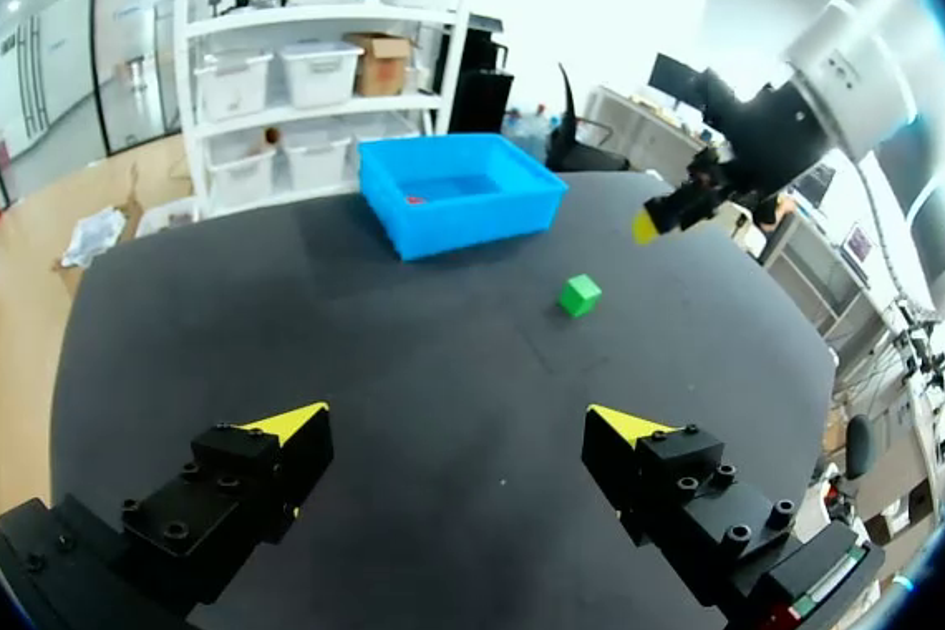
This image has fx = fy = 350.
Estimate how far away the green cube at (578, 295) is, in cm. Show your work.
True size ≈ 4.9 cm
Edges: (562, 312), (594, 280)
Size in the image = sqrt((594 - 562)^2 + (312 - 280)^2) = 45 px
Distance from the camera = focal length * true size / size in the image = 350 * 4.9 / 45 = 38.1 cm
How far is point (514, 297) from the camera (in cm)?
36.7
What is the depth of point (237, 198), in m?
1.290
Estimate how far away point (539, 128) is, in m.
2.006
